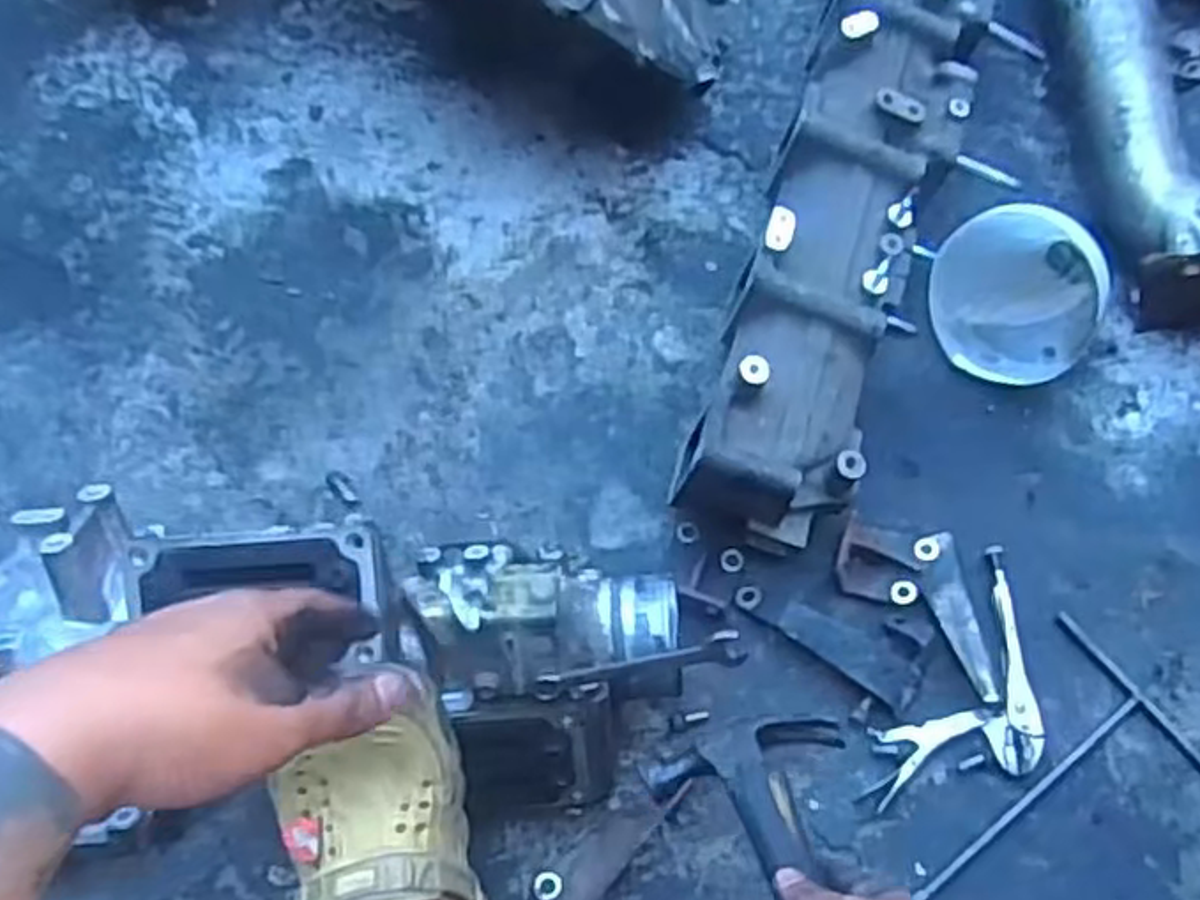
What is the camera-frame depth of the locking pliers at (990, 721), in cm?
90.1
